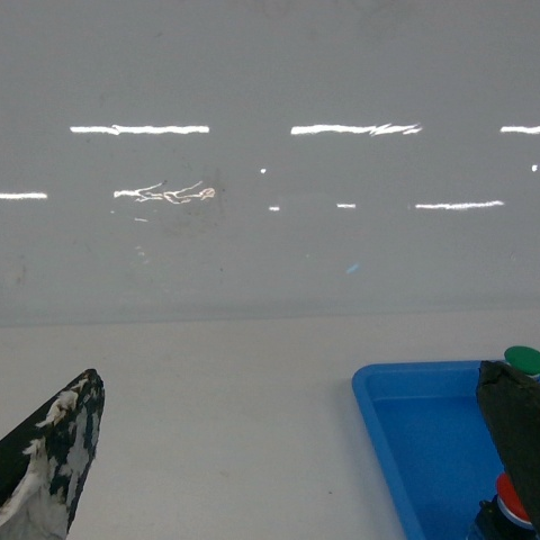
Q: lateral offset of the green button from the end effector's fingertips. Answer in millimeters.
Lining my fingers up with the green button takes a sideways move of 241 millimetres right.

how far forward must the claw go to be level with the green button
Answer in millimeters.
For the fingertips to be even with the green button, the arm must advance 243 millimetres.

